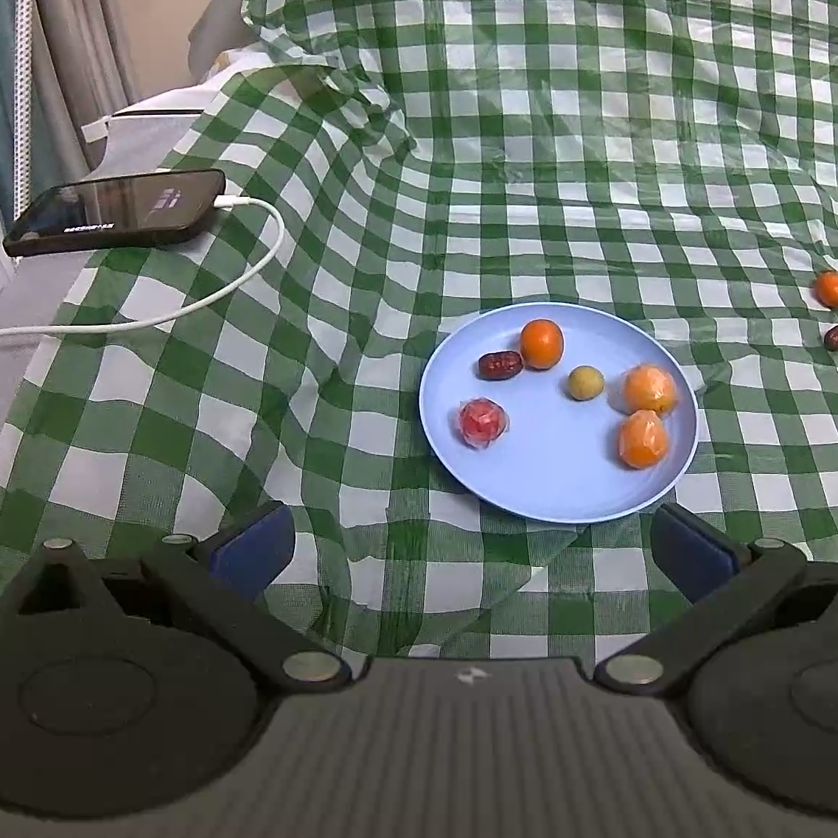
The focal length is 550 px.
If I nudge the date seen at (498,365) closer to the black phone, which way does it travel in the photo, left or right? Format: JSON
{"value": "left"}
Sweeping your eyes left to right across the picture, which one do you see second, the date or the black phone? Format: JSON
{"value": "the date"}
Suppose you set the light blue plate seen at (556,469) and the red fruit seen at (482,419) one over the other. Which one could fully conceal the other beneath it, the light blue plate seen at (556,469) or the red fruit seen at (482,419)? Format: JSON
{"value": "the light blue plate"}
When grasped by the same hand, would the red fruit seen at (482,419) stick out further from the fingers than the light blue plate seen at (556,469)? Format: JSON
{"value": "no"}
